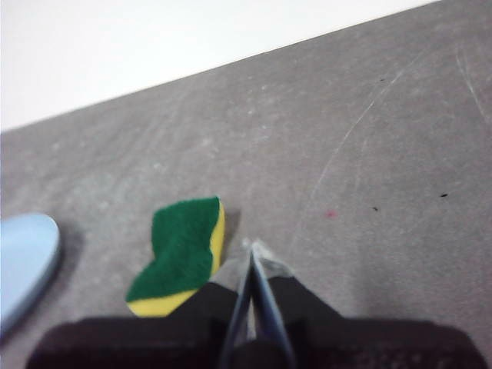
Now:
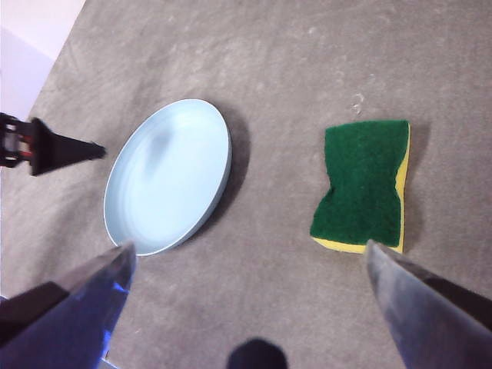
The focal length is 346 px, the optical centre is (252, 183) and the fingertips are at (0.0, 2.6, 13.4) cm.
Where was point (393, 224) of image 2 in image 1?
[205, 269]
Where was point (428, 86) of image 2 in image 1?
[240, 188]
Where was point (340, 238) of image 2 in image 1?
[155, 293]
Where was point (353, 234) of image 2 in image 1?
[167, 285]
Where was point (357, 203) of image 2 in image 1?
[173, 258]
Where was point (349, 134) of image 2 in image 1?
[172, 211]
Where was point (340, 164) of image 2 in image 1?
[163, 234]
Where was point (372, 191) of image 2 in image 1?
[188, 248]
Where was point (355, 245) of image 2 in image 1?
[168, 299]
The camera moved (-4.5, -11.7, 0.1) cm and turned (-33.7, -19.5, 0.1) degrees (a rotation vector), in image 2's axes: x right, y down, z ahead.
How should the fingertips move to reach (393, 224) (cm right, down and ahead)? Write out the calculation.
In image 1: (205, 269)
Lens distortion: small
Corrected for the turn = (205, 269) rotated by (33.7, 19.5, -0.1) degrees = (328, 56)
Disparity in y = 56 - 224 = -168 px
Pixels from centre = 56 - 183 = -127 px
Depth = (focal length * move down - pixels from centre * move ahead) / disparity = (346 * (-11.7) - (-127) * 0.1) / (-168) = (-4048.2 - (-12.7)) / (-168) = -4035.5 / (-168) = 24.0 cm
Right of the camera = (x - centre x) * depth / focal length = (393 - 252) * 24.0 / 346 = 9.8 cm
Down from the camera = (y - centre y) * depth / focal length = (224 - 183) * 24.0 / 346 = 2.8 cm
From the fingertips = (right, down, depth) - fingertips = (9.8, 2.8, 24.0) - (0.0, 2.6, 13.4) = (9.8, 0.2, 10.6) cm
Between the fingers? no
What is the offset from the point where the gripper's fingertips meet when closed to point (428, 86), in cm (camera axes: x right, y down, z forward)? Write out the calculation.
In image 1: (240, 188)
Lens distortion: small
Corrected for the turn = (240, 188) rotated by (33.7, 19.5, -0.1) degrees = (375, -50)
Disparity in y = -50 - 86 = -136 px
Pixels from centre = -50 - 183 = -233 px
Depth = (focal length * move down - pixels from centre * move ahead) / disparity = (346 * (-11.7) - (-233) * 0.1) / (-136) = (-4048.2 - (-23.3)) / (-136) = -4024.9 / (-136) = 29.6 cm
Right of the camera = (x - centre x) * depth / focal length = (428 - 252) * 29.6 / 346 = 15.1 cm
Down from the camera = (y - centre y) * depth / focal length = (86 - 183) * 29.6 / 346 = -8.3 cm
From the fingertips = (right, down, depth) - fingertips = (15.1, -8.3, 29.6) - (0.0, 2.6, 13.4) = (15.1, -10.9, 16.2) cm
Between the fingers? no
